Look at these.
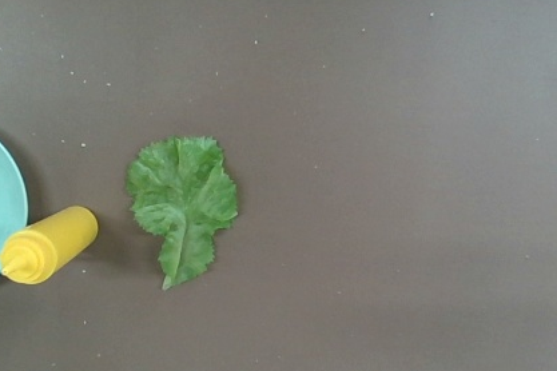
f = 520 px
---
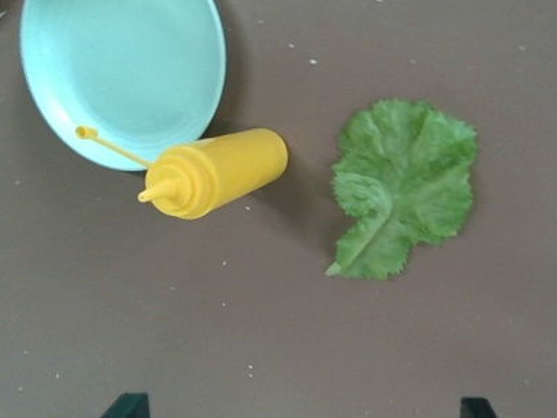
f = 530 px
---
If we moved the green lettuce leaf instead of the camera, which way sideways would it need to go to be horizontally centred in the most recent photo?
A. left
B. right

A

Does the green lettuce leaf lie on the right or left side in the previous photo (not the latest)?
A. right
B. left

B

